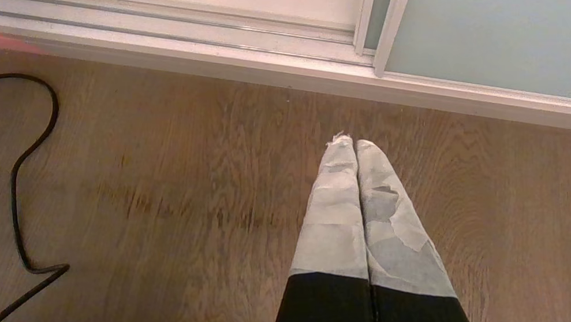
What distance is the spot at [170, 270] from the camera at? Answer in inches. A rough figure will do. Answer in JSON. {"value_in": 26}
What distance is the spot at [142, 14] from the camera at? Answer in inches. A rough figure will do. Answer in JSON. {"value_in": 29}
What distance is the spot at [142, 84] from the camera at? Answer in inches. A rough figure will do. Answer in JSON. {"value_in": 30}
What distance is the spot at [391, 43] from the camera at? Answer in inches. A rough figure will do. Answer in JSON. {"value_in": 22}
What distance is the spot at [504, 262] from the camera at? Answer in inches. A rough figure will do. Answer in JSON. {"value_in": 24}
